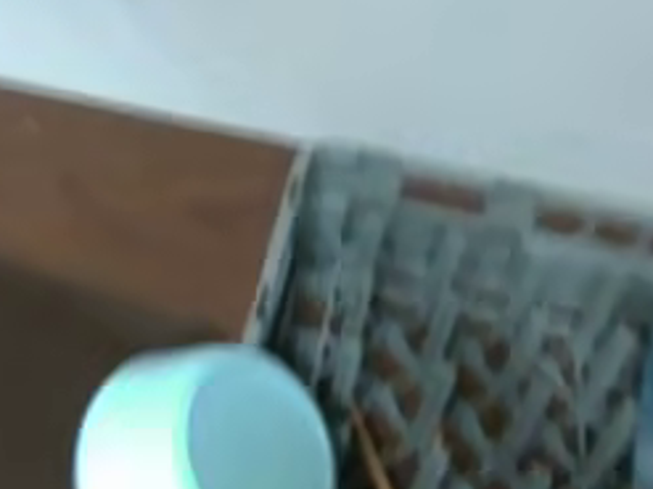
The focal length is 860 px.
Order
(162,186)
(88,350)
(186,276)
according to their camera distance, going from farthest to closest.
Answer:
1. (162,186)
2. (186,276)
3. (88,350)

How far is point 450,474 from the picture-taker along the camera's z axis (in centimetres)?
51.4

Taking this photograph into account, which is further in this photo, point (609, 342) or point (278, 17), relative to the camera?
point (278, 17)

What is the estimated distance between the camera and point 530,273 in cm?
59.4

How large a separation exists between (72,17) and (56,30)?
20 millimetres

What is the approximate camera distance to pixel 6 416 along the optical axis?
0.508 m

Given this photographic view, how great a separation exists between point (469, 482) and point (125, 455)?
24.7 centimetres

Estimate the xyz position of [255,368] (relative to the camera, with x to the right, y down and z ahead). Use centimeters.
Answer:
(-3.1, 5.5, 37.7)

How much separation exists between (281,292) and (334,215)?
91 millimetres

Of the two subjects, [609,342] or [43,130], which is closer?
[609,342]

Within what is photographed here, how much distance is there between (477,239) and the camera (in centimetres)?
60.0

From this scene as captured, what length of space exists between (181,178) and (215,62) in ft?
0.313

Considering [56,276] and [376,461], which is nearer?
[376,461]

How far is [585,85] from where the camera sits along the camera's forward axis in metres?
0.641

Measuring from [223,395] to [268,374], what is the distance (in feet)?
0.101

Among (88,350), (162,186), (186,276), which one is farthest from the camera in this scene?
(162,186)

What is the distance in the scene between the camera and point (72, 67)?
0.706m

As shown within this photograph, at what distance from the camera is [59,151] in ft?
2.228

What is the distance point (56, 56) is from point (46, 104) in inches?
1.67

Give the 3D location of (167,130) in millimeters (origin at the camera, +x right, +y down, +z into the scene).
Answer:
(-131, -94, 716)

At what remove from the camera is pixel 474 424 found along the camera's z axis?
538mm

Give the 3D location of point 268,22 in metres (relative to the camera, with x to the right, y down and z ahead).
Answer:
(-0.043, -0.166, 0.647)

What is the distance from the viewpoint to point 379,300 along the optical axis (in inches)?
23.67
